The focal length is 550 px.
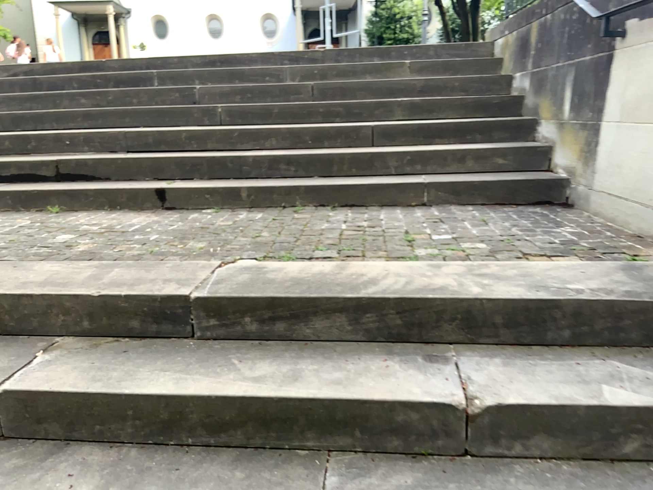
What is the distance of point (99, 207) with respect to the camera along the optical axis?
3105 mm

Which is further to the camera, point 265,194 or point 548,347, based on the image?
point 265,194

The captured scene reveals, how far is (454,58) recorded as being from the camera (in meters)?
4.27

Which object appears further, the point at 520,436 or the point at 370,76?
the point at 370,76

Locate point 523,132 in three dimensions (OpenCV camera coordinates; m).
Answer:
(1.25, -0.70, 3.41)

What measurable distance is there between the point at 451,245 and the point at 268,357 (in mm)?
931

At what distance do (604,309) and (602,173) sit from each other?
1.30m

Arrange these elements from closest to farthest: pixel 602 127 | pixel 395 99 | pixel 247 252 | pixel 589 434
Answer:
pixel 589 434 < pixel 247 252 < pixel 602 127 < pixel 395 99

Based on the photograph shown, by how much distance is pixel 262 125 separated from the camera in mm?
3889

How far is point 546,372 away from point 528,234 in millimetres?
937

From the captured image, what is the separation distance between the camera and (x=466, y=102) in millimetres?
3832

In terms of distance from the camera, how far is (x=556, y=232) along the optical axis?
2.26m

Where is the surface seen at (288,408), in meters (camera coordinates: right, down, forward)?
(-0.08, 0.40, 1.34)

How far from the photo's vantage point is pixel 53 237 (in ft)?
8.32

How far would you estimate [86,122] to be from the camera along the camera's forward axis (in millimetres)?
4125

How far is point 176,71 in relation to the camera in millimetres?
4691

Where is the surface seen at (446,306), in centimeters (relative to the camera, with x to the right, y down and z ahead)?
(36, 17, 156)

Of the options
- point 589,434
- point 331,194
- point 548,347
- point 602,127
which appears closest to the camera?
point 589,434

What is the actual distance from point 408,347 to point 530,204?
171 centimetres

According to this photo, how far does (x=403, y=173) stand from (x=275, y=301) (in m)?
1.77

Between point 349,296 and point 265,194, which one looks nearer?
point 349,296

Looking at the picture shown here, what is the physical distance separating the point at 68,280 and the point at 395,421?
1195mm

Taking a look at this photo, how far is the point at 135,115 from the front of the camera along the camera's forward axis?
411 cm
